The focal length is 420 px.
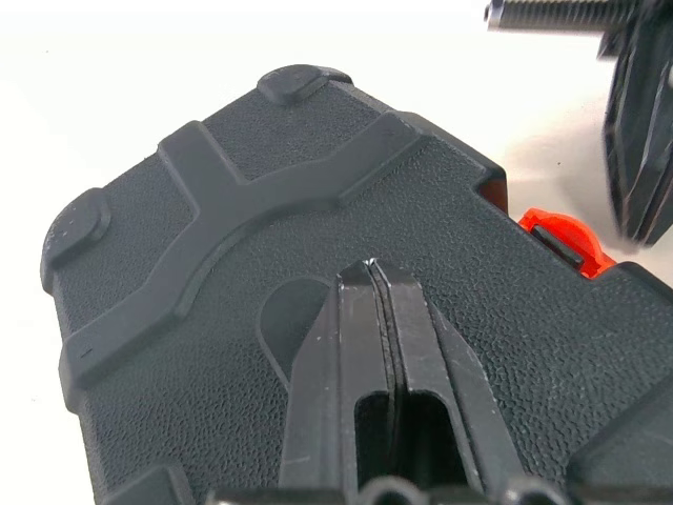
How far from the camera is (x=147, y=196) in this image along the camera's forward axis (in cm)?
15.5

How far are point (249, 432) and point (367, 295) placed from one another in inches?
1.89

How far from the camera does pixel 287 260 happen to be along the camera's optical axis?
12.0 centimetres

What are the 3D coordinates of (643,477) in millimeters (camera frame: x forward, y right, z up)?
(74, 55, -40)

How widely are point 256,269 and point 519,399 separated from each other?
0.075 metres

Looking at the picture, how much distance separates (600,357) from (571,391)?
0.010 meters

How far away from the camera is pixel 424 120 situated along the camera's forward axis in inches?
5.28

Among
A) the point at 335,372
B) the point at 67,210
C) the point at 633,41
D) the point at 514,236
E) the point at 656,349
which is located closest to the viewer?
the point at 335,372

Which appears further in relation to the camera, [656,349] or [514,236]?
[514,236]

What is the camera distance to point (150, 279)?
128 millimetres

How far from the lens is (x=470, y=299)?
10.0 centimetres

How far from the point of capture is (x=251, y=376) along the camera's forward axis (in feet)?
0.340

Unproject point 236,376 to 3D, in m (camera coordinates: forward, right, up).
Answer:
(0.105, -0.025, -0.031)

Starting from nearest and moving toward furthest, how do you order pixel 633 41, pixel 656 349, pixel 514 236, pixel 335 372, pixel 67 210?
pixel 335 372 → pixel 656 349 → pixel 514 236 → pixel 633 41 → pixel 67 210

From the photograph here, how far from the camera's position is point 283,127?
0.152 metres

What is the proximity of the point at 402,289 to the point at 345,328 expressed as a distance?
16 millimetres

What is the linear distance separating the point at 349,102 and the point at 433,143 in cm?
3.9

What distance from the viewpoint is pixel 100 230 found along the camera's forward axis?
0.150 m

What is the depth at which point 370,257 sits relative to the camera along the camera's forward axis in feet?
0.373

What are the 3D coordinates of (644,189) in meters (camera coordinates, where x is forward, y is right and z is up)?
(0.132, 0.099, 0.020)

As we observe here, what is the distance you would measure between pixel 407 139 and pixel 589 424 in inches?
3.50
